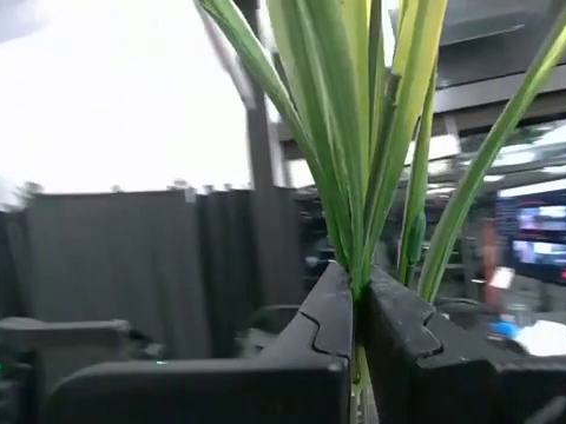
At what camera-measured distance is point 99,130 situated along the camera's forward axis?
2935 mm

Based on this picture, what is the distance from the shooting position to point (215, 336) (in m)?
2.77

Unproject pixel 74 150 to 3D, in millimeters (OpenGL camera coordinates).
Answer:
(-1508, 454, -2954)

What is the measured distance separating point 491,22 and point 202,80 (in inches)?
91.92

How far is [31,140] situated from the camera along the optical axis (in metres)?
3.03

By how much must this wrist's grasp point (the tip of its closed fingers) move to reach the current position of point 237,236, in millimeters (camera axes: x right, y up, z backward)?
(-359, -166, -2885)

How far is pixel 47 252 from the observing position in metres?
2.09

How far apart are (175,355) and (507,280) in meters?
2.00

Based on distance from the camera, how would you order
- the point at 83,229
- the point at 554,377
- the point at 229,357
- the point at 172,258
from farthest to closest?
the point at 229,357
the point at 172,258
the point at 83,229
the point at 554,377

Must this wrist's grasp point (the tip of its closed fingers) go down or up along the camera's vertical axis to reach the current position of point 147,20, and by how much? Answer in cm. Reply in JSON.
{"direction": "up", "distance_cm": 140.3}

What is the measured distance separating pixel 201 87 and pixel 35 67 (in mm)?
1171

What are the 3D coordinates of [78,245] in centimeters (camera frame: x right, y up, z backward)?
(-109.6, -18.1, -218.3)

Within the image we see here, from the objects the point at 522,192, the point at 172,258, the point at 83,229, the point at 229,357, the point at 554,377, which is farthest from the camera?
the point at 229,357

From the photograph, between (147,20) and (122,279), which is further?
(147,20)

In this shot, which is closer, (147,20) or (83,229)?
(83,229)

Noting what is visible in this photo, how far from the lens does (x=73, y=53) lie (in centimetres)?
292.8

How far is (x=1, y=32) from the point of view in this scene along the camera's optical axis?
9.857 ft

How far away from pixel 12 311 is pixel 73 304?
0.53 m

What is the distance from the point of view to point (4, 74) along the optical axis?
304.4cm

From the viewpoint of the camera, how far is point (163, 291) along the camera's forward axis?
2.47m

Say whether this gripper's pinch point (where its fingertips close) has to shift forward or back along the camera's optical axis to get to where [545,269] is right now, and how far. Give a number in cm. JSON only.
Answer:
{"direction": "forward", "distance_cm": 99.7}

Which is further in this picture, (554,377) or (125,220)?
(125,220)

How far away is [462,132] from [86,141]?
307.0 centimetres

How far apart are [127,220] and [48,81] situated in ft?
4.66

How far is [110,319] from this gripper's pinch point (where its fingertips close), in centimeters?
242.7

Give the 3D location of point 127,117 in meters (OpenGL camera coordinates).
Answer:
(-1.127, 0.699, -2.934)

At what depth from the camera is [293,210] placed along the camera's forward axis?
11.828 ft
